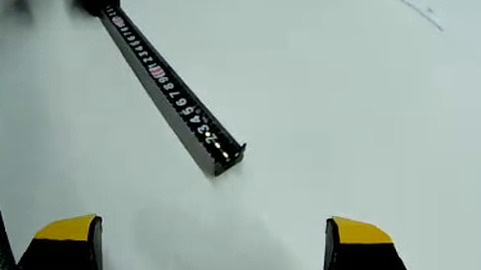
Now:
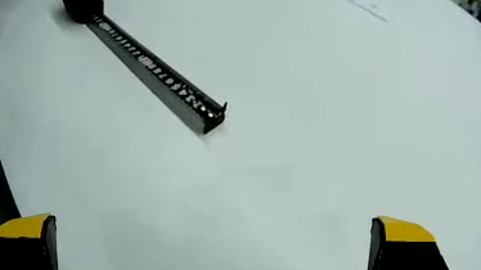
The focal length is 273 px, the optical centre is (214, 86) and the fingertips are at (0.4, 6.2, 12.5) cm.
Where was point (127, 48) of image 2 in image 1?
[139, 52]
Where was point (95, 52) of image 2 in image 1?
[106, 51]
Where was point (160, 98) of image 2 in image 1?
[169, 123]
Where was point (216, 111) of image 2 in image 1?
[232, 149]
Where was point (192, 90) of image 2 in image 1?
[207, 118]
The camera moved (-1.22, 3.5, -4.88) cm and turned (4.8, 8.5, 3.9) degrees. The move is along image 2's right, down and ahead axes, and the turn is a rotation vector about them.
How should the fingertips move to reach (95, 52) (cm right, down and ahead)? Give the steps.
Match in image 1: (106, 51)
Lens distortion: small
Corrected for the turn = (106, 51) rotated by (-4.8, -8.5, -3.9) degrees = (55, 82)
Shift in x = 55 - 95 = -40 px
Pixels from centre = 55 - 214 = -159 px
Depth = (focal length × move right - pixels from centre × move ahead) / shift = (273 × (-1.22) - (-159) × (-4.88)) / (-40) = (-333.06 - 775.92) / (-40) = -1108.98 / (-40) = 27.7 cm
Right of the camera ≈ -13.0 cm
Down from the camera ≈ -3.7 cm
From the fingertips = (right, down, depth) - fingertips = (-13.0, -3.7, 27.7) - (0.4, 6.2, 12.5) = (-13.4, -9.9, 15.2) cm
Is that point where the fingertips would close? no
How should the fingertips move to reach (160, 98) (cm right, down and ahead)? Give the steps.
Match in image 1: (169, 123)
Lens distortion: small
Corrected for the turn = (169, 123) rotated by (-4.8, -8.5, -3.9) degrees = (129, 153)
Shift in y = 153 - 98 = 55 px
Pixels from centre = 153 - 86 = 67 px
Depth = (focal length × move down - pixels from centre × move ahead) / shift = (273 × 3.5 - 67 × (-4.88)) / 55 = (955.5 - (-326.96)) / 55 = 1282.46 / 55 = 23.3 cm
Right of the camera = (x - centre x) × depth / focal length = (160 - 214) × 23.3 / 273 = -4.6 cm
Down from the camera = (y - centre y) × depth / focal length = (98 - 86) × 23.3 / 273 = 1.0 cm
From the fingertips = (right, down, depth) - fingertips = (-4.6, 1.0, 23.3) - (0.4, 6.2, 12.5) = (-5.0, -5.2, 10.8) cm
Is that point where the fingertips would close? no
